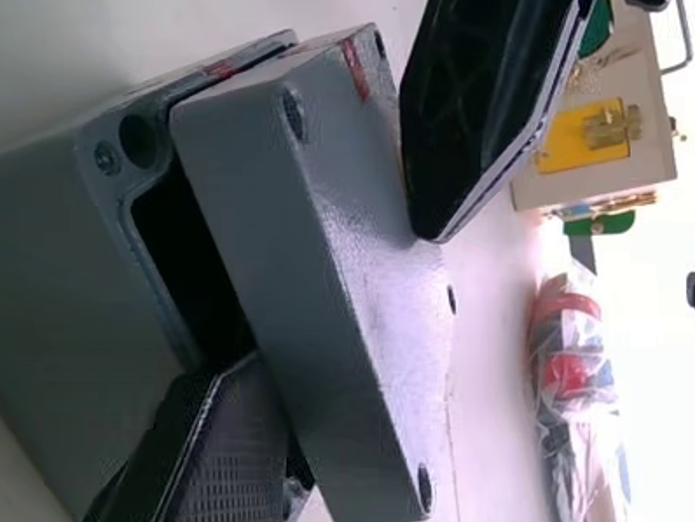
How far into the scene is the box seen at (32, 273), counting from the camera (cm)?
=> 9.5 centimetres
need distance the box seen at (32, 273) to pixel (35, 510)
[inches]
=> 1.8 inches
